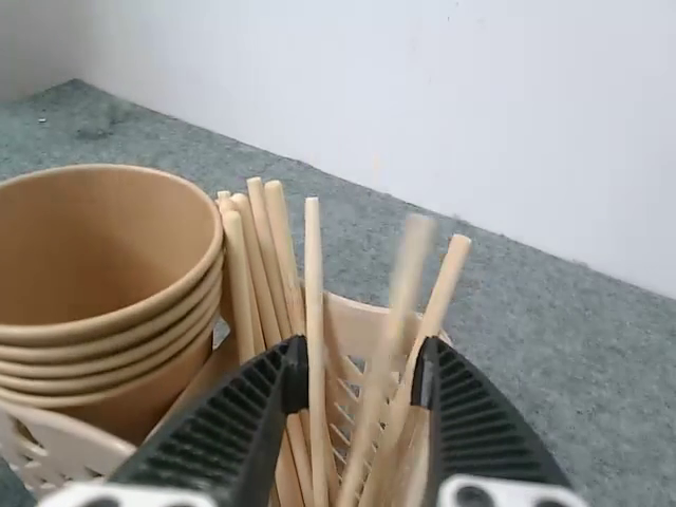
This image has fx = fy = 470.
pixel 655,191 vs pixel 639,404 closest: pixel 639,404
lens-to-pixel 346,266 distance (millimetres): 445
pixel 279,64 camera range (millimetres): 546
